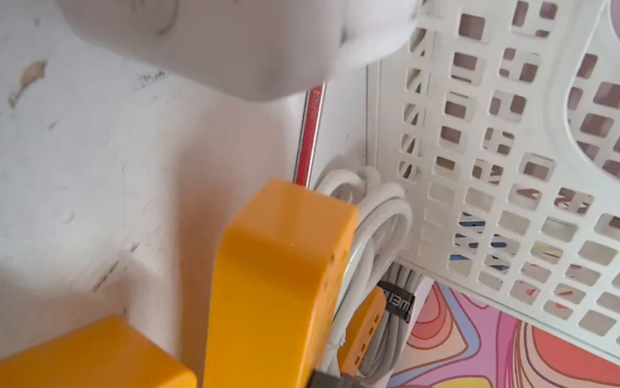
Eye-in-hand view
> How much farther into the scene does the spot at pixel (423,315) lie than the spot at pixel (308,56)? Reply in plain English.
The spot at pixel (423,315) is 81.3 cm farther back.
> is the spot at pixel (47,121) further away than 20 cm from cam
Nope
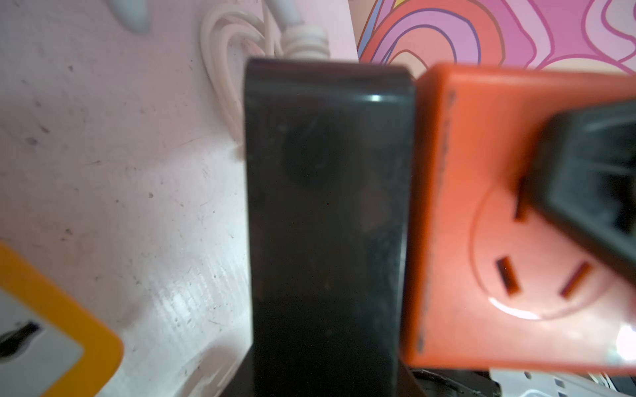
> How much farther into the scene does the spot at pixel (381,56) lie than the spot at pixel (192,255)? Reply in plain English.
The spot at pixel (381,56) is 31.0 cm farther back.
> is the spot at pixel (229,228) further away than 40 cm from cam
Nope
